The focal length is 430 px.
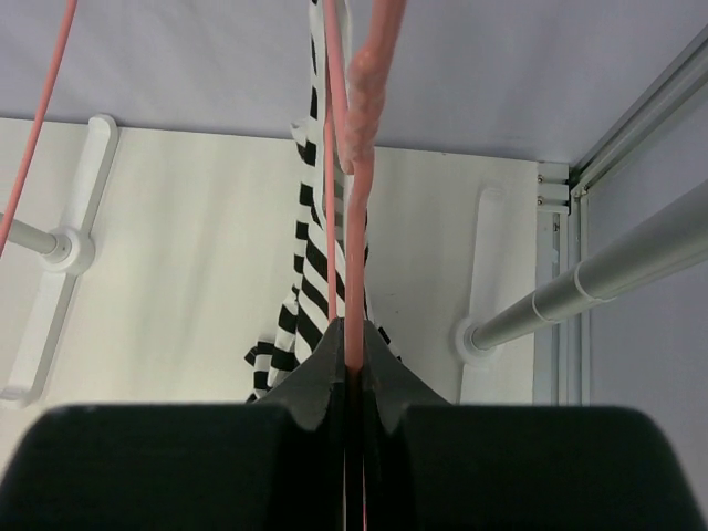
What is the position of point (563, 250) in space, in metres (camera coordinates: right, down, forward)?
(0.257, -0.025, 0.540)

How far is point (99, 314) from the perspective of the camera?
52.3 centimetres

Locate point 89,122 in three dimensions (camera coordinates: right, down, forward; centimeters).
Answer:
(-35.3, -19.4, 56.2)

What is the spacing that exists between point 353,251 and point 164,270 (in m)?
0.488

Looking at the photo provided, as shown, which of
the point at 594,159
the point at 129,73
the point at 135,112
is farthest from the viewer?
the point at 135,112

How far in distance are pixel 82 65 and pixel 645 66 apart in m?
0.573

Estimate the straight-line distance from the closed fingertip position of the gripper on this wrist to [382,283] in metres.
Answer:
0.369

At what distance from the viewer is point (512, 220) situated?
0.524 metres

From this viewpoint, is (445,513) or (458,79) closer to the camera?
(445,513)

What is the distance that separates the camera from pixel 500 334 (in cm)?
34.6

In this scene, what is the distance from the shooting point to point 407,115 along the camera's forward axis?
1.643 ft

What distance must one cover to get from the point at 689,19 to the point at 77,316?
0.680 m

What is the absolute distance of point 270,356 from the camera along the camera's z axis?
49.3cm

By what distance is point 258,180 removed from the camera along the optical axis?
558mm

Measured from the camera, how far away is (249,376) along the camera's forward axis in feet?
1.631

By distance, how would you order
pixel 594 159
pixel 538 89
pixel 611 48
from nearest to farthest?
pixel 611 48 → pixel 538 89 → pixel 594 159

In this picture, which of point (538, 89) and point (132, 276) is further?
point (132, 276)

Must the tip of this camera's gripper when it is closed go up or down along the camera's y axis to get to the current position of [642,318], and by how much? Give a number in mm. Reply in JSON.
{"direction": "down", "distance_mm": 28}

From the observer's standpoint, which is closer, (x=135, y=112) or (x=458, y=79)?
(x=458, y=79)

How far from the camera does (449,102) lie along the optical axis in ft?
1.535

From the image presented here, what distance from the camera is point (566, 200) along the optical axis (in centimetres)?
55.5

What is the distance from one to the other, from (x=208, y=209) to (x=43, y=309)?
0.224 m

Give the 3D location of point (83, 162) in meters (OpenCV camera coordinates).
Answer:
(-0.355, -0.140, 0.553)

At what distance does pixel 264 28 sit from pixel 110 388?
0.427 meters

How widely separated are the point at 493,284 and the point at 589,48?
0.812ft

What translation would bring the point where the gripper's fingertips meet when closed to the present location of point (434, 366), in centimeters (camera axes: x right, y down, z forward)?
(8.8, 9.0, 34.2)

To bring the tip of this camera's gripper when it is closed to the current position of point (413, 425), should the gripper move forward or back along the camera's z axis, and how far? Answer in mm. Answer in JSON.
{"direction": "back", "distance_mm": 116}
